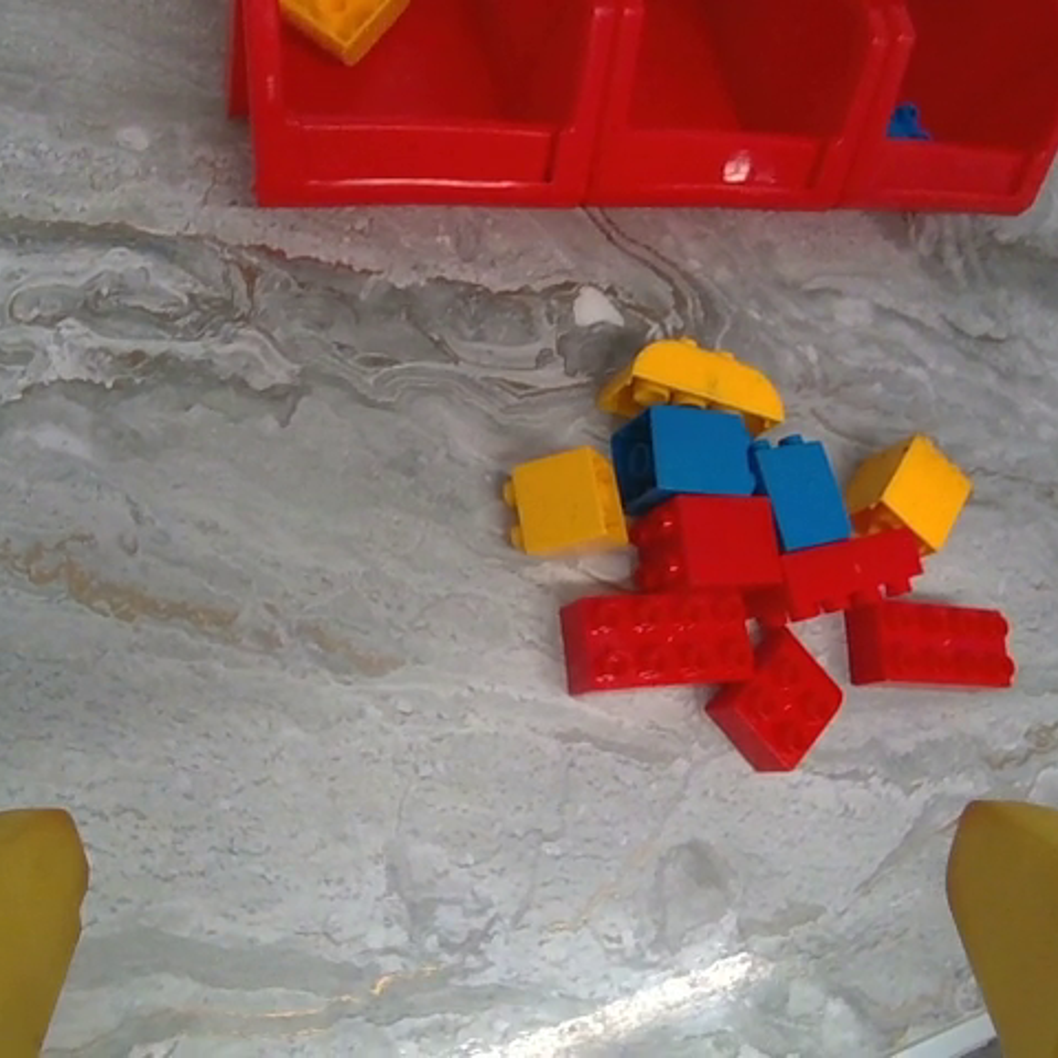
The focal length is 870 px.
Does nudging the orange-yellow brick near (349, 38) on its left side, as the camera sees it, move it closer or farther, relative to the blue brick near (673, 450)?
Answer: closer
In the camera image, which one lacks the other on its right side: the yellow brick near (565, 501) or the orange-yellow brick near (349, 38)?
Answer: the yellow brick
If each object's y is its pixel distance from the top edge of the image, which is nearer zero, the blue brick near (673, 450) or the orange-yellow brick near (349, 38)?
Answer: the orange-yellow brick
